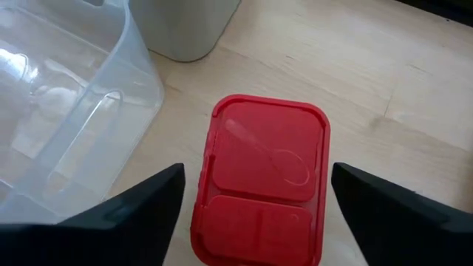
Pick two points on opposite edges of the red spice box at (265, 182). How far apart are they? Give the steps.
True size ≈ 4.8 cm
Edge pixels: (199, 178), (326, 187)
Size in pixels = √((326 - 199)² + (187 - 178)²) = 127 px
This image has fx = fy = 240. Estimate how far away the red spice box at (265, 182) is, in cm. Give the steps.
Depth = focal length × true size / size in pixels = 240 × 4.8 / 127 = 9.1 cm
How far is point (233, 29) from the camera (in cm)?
19.3
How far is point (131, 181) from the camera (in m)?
0.169
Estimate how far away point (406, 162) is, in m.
0.166
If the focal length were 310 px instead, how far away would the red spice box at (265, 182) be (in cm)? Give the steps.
Depth = focal length × true size / size in pixels = 310 × 4.8 / 127 = 11.7 cm
